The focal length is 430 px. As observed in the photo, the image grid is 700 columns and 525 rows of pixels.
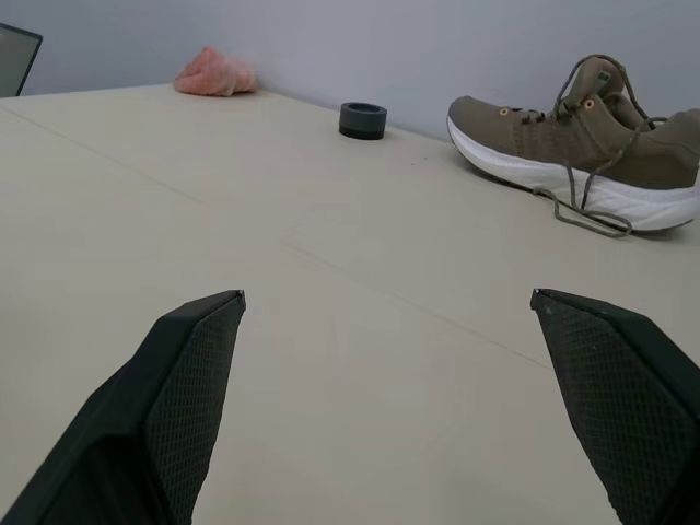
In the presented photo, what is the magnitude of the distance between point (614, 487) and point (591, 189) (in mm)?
429

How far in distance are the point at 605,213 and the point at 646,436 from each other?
421 millimetres

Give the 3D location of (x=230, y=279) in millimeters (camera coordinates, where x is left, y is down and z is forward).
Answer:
(70, 11, 264)

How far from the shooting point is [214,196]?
366 mm

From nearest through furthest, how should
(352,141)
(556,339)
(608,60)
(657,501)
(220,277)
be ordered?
(657,501) → (556,339) → (220,277) → (608,60) → (352,141)

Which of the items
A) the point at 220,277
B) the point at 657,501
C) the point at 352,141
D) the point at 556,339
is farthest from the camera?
the point at 352,141

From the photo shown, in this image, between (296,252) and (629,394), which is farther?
(296,252)

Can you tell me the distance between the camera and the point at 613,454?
0.07 m

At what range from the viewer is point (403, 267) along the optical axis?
1.007ft

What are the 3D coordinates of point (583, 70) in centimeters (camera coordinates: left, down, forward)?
(-23.6, -18.9, 41.9)

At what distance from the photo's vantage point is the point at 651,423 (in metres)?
0.06

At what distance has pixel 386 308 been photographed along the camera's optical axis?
0.858 ft

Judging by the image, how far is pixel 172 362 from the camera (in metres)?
0.07

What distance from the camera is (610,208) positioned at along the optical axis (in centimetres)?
42.1

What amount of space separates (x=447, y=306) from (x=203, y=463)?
217 mm

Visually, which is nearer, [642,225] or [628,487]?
[628,487]

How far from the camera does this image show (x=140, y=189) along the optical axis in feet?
1.17

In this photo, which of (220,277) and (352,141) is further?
(352,141)

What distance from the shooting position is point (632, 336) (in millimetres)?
71

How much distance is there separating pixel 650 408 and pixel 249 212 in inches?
12.40

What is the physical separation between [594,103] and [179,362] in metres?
0.47

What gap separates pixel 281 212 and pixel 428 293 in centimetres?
14.3

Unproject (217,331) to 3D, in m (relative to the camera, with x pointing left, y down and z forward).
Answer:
(0.025, 0.014, 0.085)
